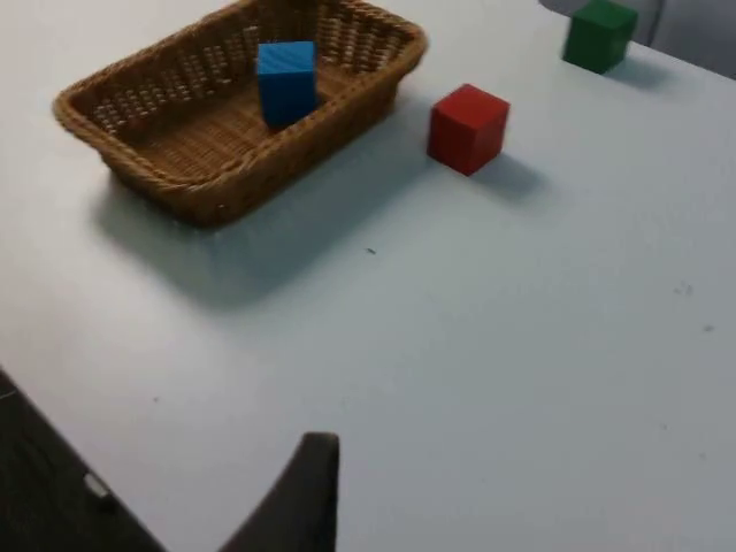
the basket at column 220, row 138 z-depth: 634 mm
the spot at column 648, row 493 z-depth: 411 mm
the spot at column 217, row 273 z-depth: 535 mm
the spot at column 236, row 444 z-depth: 436 mm
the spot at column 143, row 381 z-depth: 469 mm
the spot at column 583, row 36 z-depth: 703 mm
